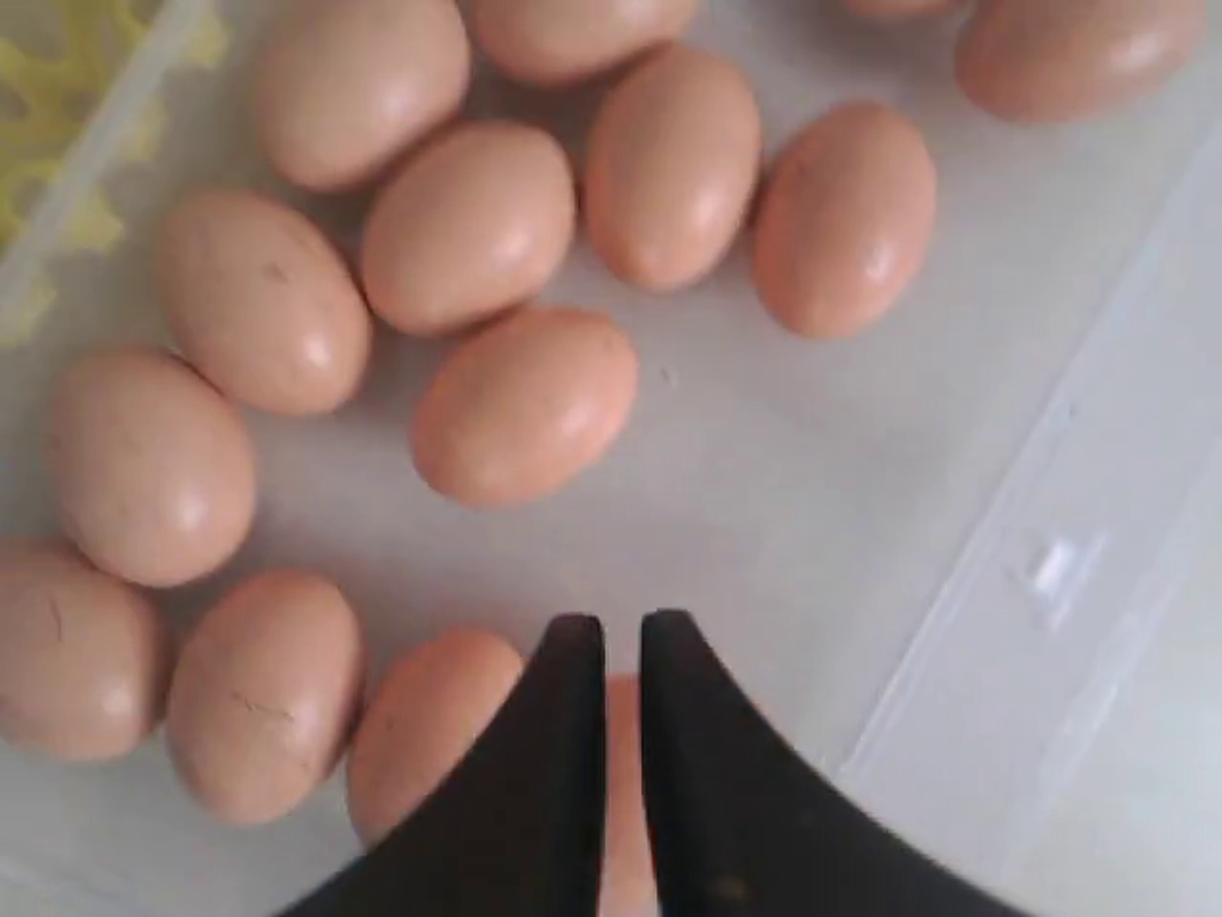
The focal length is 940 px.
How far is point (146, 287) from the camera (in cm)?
23.9
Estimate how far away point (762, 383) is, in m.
0.257
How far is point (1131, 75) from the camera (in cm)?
21.3
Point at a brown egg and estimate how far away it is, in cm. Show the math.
Location: (149, 457)
Endpoints: (150, 350), (150, 585)
Size in the image = 585 - 350 = 235 px
Actual size ≈ 5.2 cm
Depth = focal length × actual size / size in the image = 940 × 5.2 / 235 = 20.8 cm
